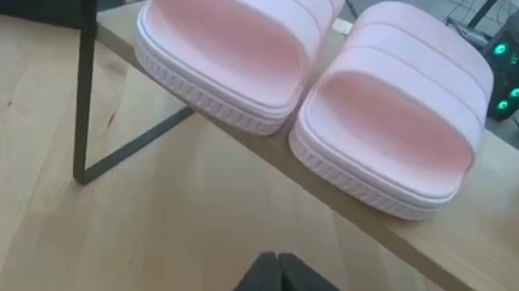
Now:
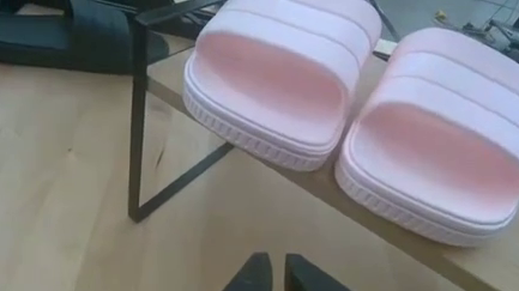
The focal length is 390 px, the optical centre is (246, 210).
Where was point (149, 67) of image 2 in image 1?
[99, 14]
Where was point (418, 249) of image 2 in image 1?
[366, 221]
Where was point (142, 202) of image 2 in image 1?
[88, 164]
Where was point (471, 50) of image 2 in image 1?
[430, 27]
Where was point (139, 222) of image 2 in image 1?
[85, 185]
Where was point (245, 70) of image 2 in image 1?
[203, 23]
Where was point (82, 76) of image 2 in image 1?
[27, 24]
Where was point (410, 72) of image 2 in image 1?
[370, 43]
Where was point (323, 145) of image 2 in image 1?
[279, 108]
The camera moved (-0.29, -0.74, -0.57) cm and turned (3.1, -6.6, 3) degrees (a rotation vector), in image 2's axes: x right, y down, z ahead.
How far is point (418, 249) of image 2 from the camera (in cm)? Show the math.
Same point in image 1: (366, 221)
Lens distortion: small
Corrected for the turn = (366, 221) rotated by (-3.1, 6.6, -3) degrees = (419, 235)
Shift in y = 235 - 249 = -14 px
Pixels from centre = 235 - 210 = 25 px
Depth = (focal length · move down - pixels from centre · move ahead) / shift = (390 · (-0.74) - 25 · (-0.57)) / (-14) = (-288.6 - (-14.25)) / (-14) = -274.35 / (-14) = 19.6 cm
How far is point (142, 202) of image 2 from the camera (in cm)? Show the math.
Same point in image 1: (88, 164)
Lens distortion: small
Corrected for the turn = (88, 164) rotated by (-3.1, 6.6, -3) degrees = (137, 193)
Shift in y = 193 - 202 = -9 px, too small to triangulate
Estimated depth ≈ 35.8 cm
